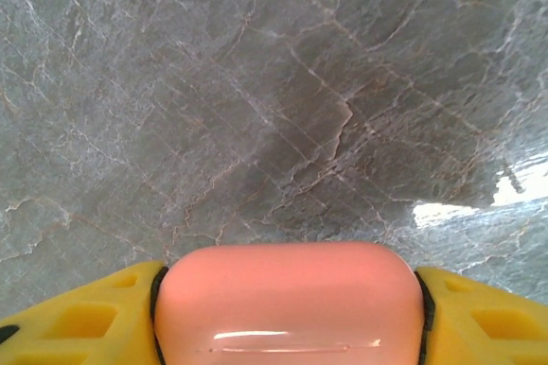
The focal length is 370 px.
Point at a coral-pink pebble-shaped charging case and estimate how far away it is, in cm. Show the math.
Location: (320, 309)
Endpoints: (156, 309), (422, 309)
Size in pixels = 422 - 156 = 266 px
True size ~ 5.5 cm
Distance = focal length * true size / size in pixels = 370 * 5.5 / 266 = 7.7 cm
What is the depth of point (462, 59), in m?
0.09
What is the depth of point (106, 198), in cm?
15.3
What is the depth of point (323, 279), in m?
0.07
